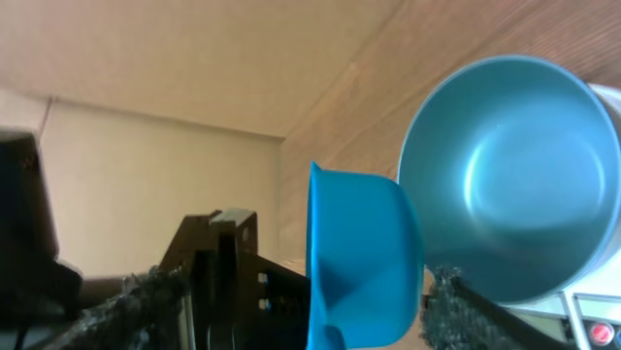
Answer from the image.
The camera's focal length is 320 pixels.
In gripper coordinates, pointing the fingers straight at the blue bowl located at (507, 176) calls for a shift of 0.17 m to the right and 0.04 m down.
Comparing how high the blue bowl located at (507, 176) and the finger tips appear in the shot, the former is higher.
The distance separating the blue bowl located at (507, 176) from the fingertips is 0.24 m.
